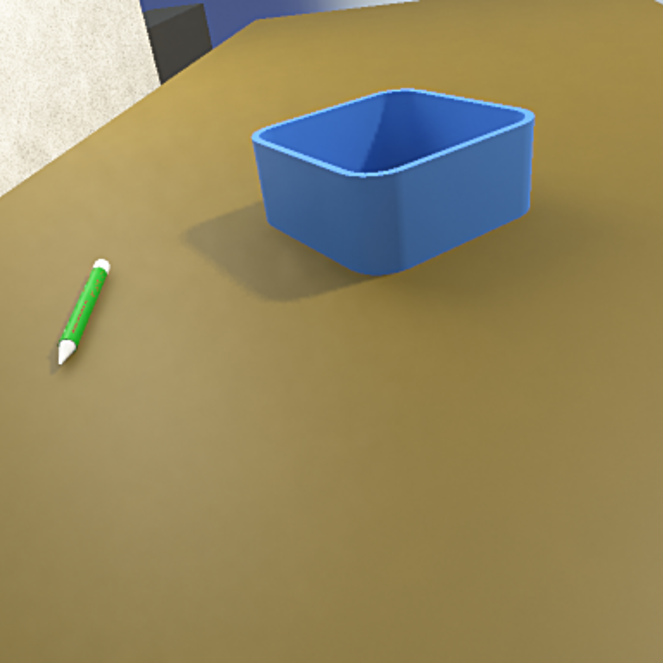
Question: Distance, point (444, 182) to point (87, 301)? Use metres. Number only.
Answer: 0.247

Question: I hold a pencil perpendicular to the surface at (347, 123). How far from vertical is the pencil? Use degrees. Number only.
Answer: 90

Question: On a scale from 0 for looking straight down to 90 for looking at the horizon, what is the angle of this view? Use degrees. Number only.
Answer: 57

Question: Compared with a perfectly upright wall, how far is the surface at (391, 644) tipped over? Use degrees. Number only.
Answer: 90

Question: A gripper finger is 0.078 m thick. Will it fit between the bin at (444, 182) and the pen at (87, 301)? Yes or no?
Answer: Yes.

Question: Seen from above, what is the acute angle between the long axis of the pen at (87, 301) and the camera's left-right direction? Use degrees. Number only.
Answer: 84

